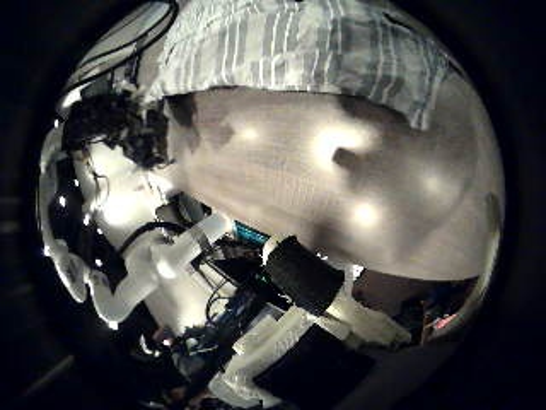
Can you tell how far the spot at 360,202 is from the camera (millimeters)? No need to be exact. Number only.

148

Please estimate how far the spot at 195,130 lies from the spot at 362,146. Use millimeters. No need to be exact. Number only.

331

Check if the spot at 314,171 is closer to camera than the spot at 195,130. Write 1 for yes and 0 for no.

1

What's the length of the vector from the spot at 180,267 to the spot at 360,202 (millimeters)? No need to be exact. Number only.

478

For the spot at 309,135 and the spot at 362,146, whose distance to the camera is larger?

spot at 309,135

Estimate depth: the spot at 214,132. Use millimeters. No need to be exact. Number only.

229

What's the distance to the spot at 180,267 from the camera position (millimeters)? No need to be exact. Number only.

323

Judging from the image, how far is the spot at 314,171 from the spot at 309,135 (millimeters)? No need to be exact. Number only.

47

